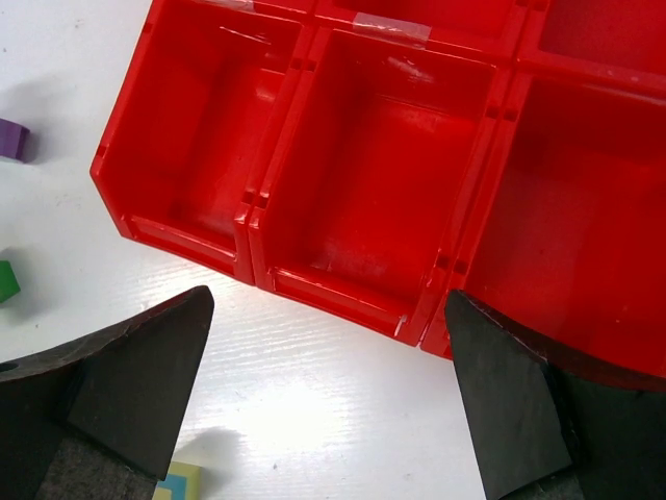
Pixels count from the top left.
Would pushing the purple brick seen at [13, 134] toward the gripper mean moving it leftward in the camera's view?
no
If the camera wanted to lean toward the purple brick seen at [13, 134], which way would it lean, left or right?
left
